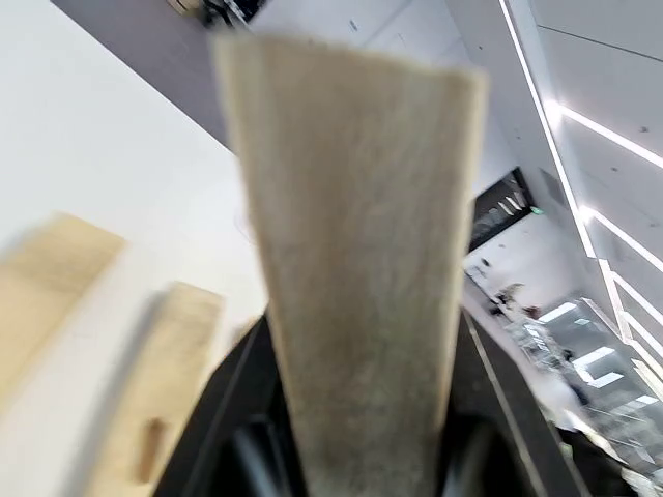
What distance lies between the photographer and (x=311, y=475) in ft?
0.198

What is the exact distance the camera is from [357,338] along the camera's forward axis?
0.053m

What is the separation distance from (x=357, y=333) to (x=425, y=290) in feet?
0.045

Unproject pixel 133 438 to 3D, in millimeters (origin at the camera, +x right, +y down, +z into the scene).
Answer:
(-115, 94, 170)

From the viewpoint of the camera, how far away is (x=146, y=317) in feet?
0.749

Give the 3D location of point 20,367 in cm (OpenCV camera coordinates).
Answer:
(-16.0, 5.0, 15.2)

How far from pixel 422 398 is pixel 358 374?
1.2 cm

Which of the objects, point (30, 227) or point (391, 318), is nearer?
point (391, 318)

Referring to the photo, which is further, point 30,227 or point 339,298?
point 30,227

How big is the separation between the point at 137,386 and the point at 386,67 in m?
0.219

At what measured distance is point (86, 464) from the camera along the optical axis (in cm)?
15.3

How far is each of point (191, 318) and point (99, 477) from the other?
0.112 m

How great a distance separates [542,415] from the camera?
53 mm

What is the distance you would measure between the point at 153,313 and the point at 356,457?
22.8 cm

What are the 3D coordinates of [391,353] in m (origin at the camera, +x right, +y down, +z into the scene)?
(0.008, 0.015, 0.054)

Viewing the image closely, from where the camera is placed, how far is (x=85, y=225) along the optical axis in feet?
0.743

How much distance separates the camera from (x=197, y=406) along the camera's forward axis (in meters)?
0.058

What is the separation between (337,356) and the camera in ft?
0.177

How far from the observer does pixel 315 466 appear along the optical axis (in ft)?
0.196

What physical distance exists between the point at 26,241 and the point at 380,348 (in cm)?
24.5
